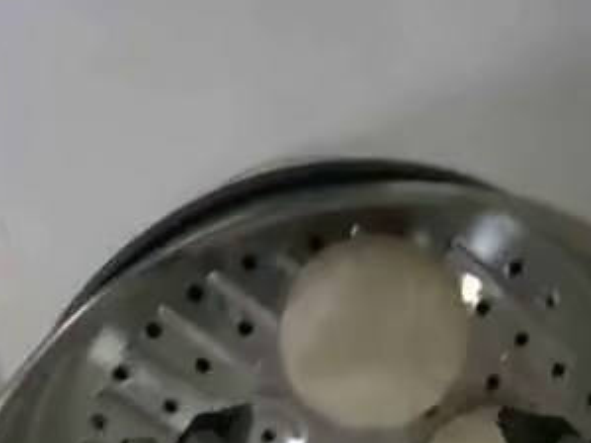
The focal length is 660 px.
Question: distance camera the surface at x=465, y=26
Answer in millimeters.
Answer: Approximately 411 mm.

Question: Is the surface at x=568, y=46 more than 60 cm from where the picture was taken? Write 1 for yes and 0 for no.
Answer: 0

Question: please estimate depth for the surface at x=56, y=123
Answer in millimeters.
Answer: It's about 394 mm away.

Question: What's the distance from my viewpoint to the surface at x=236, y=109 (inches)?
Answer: 15.9 in, roughly.

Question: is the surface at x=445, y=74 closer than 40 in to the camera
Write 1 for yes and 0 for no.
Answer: 1

